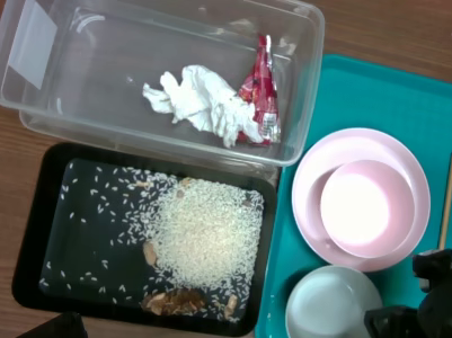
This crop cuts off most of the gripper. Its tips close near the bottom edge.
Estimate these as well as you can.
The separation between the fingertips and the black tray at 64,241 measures 411 mm.
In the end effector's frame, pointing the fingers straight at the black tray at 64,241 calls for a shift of 236 mm to the left and 159 mm down.
